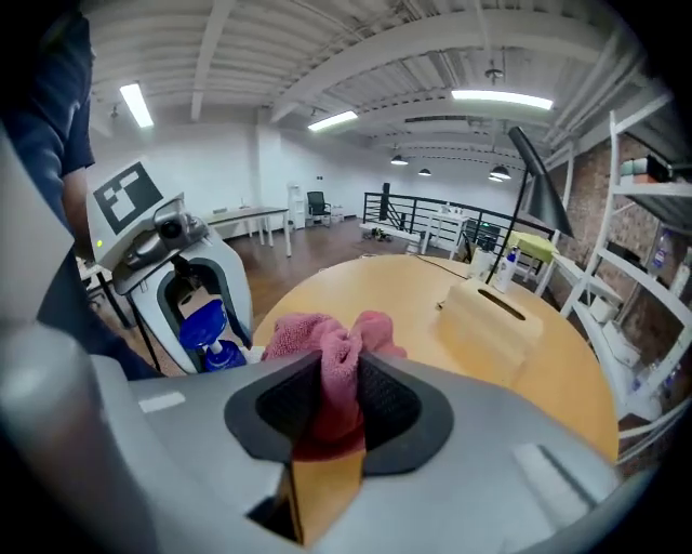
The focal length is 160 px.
Input: What depth would a depth sensor at the camera report for the surface at (408,363)? A rough figure will do.
Output: 3 in
Input: How far from the camera would you say the surface at (249,172) is? A rough figure will do.
Output: 108 in
Input: Calculate the distance from the surface at (439,324) to the surface at (281,238). A rough figure will do.
Output: 131 in
Input: How far away does the surface at (245,340) sit from the point where this was shot? A rough figure will do.
Output: 5 in
Input: Give me the range from the camera to the surface at (281,238). A rough figure will do.
Output: 126 in
